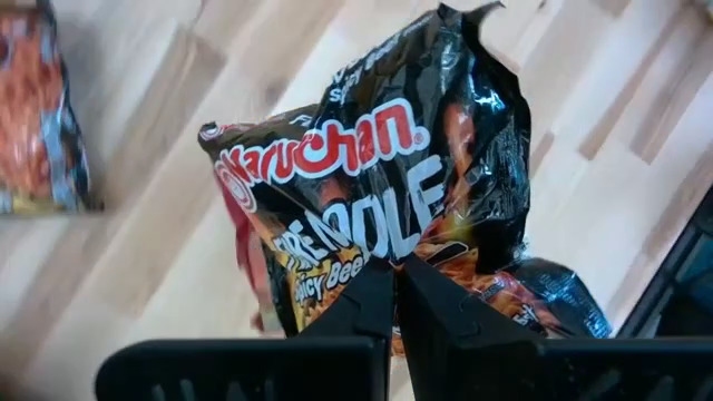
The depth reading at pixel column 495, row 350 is 2 inches.
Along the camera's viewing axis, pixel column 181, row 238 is 10 inches out.
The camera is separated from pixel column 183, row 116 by 10 inches.
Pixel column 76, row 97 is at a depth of 9 inches.
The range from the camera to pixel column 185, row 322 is 10 inches.
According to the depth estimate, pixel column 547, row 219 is 11 inches from the camera.
